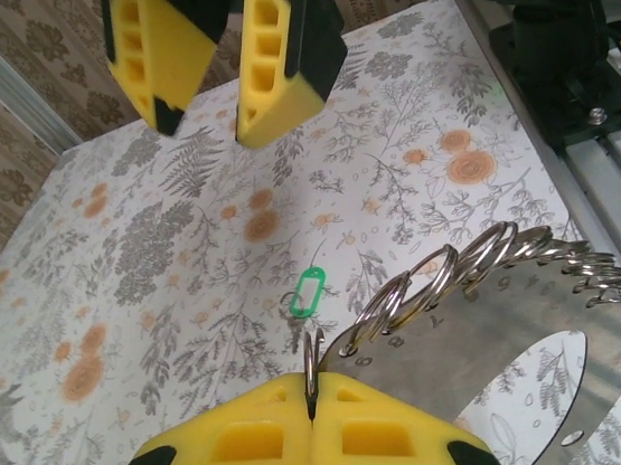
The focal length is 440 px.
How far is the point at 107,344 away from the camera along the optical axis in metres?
0.415

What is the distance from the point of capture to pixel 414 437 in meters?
0.066

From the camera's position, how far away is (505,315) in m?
0.109

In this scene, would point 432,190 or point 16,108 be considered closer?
point 432,190

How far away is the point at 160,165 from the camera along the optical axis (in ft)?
1.989

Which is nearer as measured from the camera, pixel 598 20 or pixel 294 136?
pixel 598 20

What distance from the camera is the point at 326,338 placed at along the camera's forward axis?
32.6 cm

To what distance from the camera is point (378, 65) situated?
0.543 metres

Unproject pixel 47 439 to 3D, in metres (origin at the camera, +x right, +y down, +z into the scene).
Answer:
(-0.228, 0.180, 0.369)

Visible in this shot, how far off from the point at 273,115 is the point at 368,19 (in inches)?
22.93

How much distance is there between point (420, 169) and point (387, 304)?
0.321 m

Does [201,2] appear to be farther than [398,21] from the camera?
No

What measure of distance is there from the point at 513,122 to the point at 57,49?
71.7 centimetres

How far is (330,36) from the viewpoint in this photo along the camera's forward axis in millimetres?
182

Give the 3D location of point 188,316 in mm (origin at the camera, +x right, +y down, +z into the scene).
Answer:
(-112, 77, 397)

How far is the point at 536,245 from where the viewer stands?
3.89 inches

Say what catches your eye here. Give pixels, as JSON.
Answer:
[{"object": "keyring", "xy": [313, 372]}]

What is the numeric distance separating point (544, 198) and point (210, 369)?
11.42 inches
